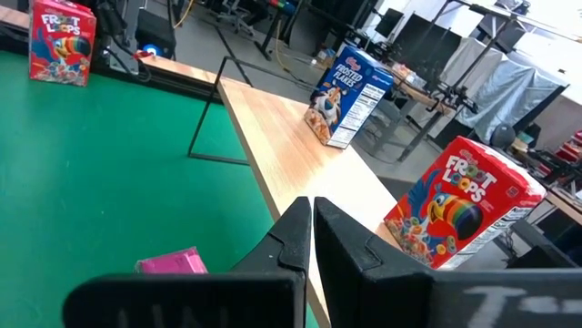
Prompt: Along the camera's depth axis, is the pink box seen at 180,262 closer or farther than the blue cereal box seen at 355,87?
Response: Closer.

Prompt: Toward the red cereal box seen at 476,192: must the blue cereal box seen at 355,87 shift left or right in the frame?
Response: Right.

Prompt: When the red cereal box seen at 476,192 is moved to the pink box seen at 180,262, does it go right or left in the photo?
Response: Left.

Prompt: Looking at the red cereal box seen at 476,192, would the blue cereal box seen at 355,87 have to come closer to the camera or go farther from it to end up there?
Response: Closer.

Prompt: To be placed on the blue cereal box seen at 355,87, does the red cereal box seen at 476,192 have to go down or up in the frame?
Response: Up.

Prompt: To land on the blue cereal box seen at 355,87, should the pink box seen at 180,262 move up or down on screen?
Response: Up.

